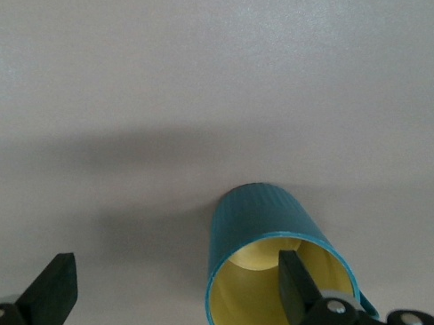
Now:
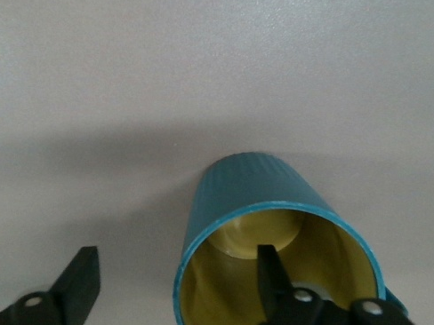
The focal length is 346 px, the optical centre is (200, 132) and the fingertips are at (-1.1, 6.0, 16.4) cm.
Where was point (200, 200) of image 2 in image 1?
[221, 227]
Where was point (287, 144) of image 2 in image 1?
[290, 174]
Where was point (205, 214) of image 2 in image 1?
[226, 240]
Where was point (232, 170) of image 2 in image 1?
[246, 201]
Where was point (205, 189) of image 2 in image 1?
[225, 218]
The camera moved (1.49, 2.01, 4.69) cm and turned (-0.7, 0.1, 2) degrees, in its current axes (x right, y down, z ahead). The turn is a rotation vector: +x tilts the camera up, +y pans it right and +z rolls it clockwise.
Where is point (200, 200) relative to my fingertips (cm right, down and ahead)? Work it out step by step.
Match in image 1: (221, 227)
Lens distortion: small
With the camera's turn undone = (221, 227) rotated by (0.7, -0.1, -2) degrees = (224, 222)
Parallax in x = 224 − 200 = 24 px
Pixels from centre = 224 − 200 = 24 px
Depth = (focal length × move right − pixels from centre × move ahead) / parallax = (346 × 1.49 − 24 × 4.69) / 24 = (515.54 − 112.56) / 24 = 402.98 / 24 = 16.8 cm
Right of the camera = (x − centre x) × depth / focal length = (200 − 200) × 16.8 / 346 = 0.0 cm
Down from the camera = (y − centre y) × depth / focal length = (200 − 132) × 16.8 / 346 = 3.3 cm
From the fingertips = (right, down, depth) − fingertips = (0.0, 3.3, 16.8) − (-1.1, 6.0, 16.4) = (1.1, -2.7, 0.4) cm
Between the fingers? no
